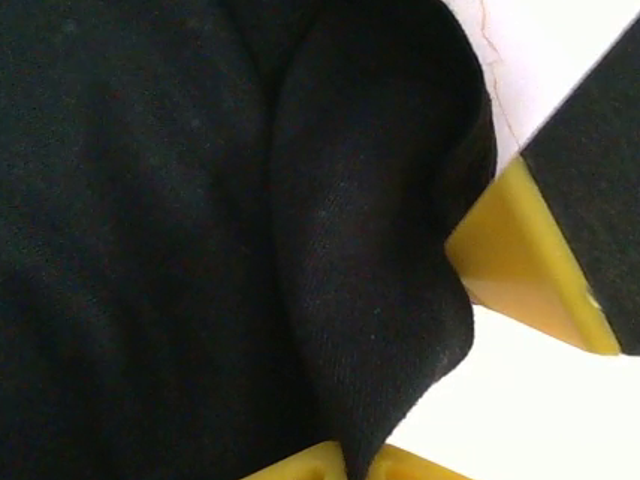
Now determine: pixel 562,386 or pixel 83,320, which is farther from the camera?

pixel 562,386

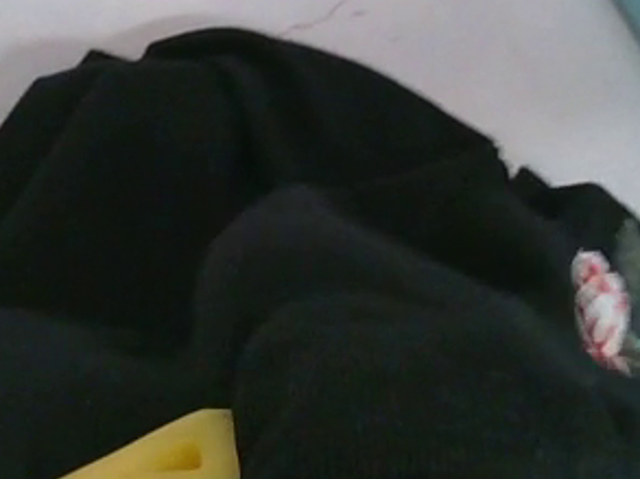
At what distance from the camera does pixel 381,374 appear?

8.4 centimeters

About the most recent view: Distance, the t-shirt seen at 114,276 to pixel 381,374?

20.1 centimeters

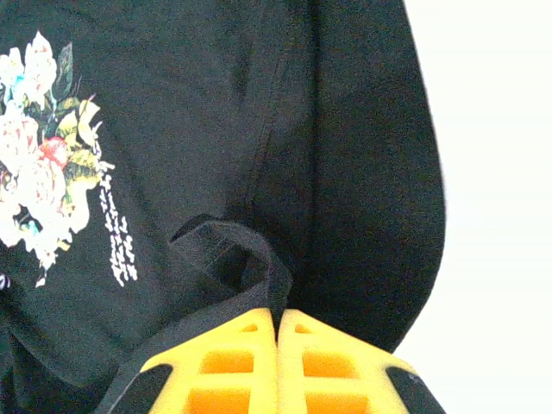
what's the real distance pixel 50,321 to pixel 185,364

33.1 centimeters

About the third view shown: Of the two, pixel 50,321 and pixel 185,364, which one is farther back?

pixel 50,321

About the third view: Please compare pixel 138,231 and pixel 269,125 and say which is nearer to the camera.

pixel 269,125

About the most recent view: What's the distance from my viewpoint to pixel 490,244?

14.4 centimeters

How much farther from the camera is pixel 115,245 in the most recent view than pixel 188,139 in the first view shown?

12.6 centimeters

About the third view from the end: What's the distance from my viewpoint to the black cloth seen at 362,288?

11.1 centimeters

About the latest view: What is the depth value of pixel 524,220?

13.7 centimeters

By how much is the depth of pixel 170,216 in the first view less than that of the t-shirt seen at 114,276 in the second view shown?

14.5 centimeters

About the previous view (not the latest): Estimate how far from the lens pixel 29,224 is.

26.0 centimeters

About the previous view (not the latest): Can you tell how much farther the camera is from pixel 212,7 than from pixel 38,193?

13.8 centimeters

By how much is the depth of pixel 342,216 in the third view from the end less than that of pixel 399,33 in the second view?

33.8 centimeters

